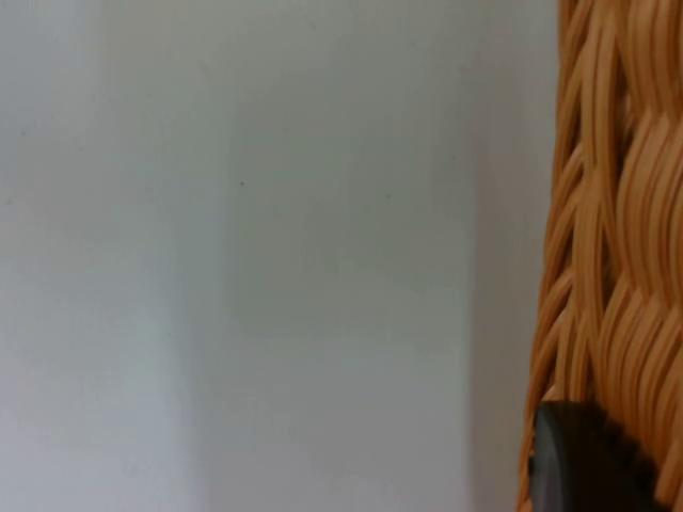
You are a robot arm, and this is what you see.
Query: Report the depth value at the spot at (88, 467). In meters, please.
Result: Roughly 0.182 meters from the viewpoint.
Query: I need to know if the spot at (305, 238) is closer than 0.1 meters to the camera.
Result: No.
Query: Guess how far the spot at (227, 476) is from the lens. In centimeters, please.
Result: It's 19.8 centimeters away.
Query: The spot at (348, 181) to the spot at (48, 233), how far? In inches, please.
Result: About 3.3 inches apart.
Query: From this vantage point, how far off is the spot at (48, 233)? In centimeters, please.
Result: Somewhere near 16.9 centimeters.
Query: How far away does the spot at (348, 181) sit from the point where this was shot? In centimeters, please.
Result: Roughly 20.0 centimeters from the viewpoint.
